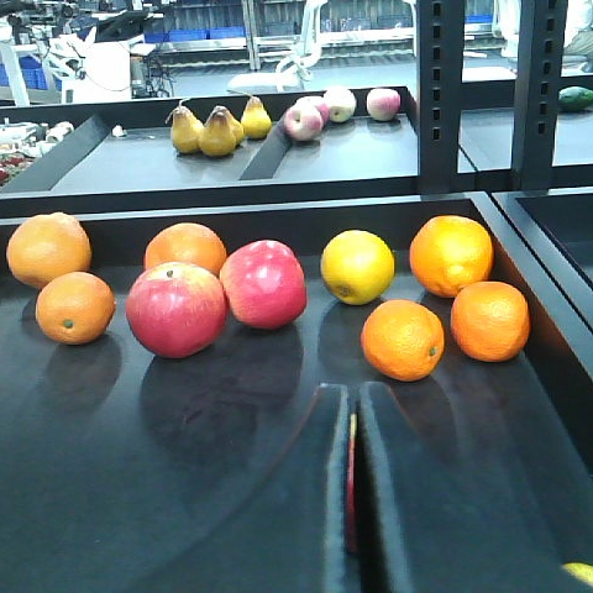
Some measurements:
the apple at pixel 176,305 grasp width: 93mm
